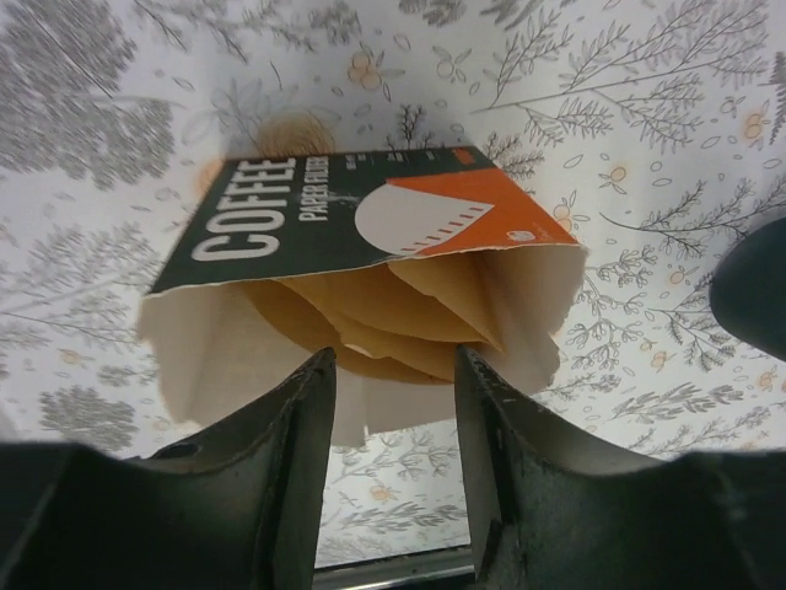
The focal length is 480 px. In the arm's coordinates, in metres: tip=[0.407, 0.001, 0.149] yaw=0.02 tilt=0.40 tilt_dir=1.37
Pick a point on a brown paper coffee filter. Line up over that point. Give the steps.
Brown paper coffee filter: at (451, 277)
Where the gripper would land: (386, 309)
Offset right in the picture ≈ 0.023 m
Offset up in the picture ≈ 0.013 m
Picture right, in the arm's axes = (cos(yaw), sin(yaw)) = (cos(0.02), sin(0.02)) = (1.000, 0.020)
Picture up, in the arm's axes = (-sin(yaw), cos(yaw)) = (-0.020, 1.000)
Move = offset right × picture right + offset up × picture up = 0.023 × (1.000, 0.020) + 0.013 × (-0.020, 1.000) = (0.023, 0.013) m
Target = tip + move = (0.407, 0.001) + (0.023, 0.013) = (0.430, 0.014) m
Distance to move = √(0.023² + 0.013²) = 0.026 m
Lined up to begin with (within 0.02 m)? 0.026 ≥ 0.02, so no
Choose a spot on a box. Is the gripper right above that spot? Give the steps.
Box: at (283, 218)
Where the gripper would land: (386, 309)
Offset right in the picture ≈ -0.036 m
Offset up in the picture ≈ 0.031 m
Picture right, in the arm's axes = (cos(yaw), sin(yaw)) = (cos(0.02), sin(0.02)) = (1.000, 0.020)
Picture up, in the arm's axes = (-sin(yaw), cos(yaw)) = (-0.020, 1.000)
Move = offset right × picture right + offset up × picture up = -0.036 × (1.000, 0.020) + 0.031 × (-0.020, 1.000) = (-0.037, 0.030) m
Target = tip + move = (0.407, 0.001) + (-0.037, 0.030) = (0.370, 0.031) m
Distance to move = √((-0.037)² + 0.030²) = 0.048 m
Lined up (within 0.02 m)? 0.048 ≥ 0.02, so no
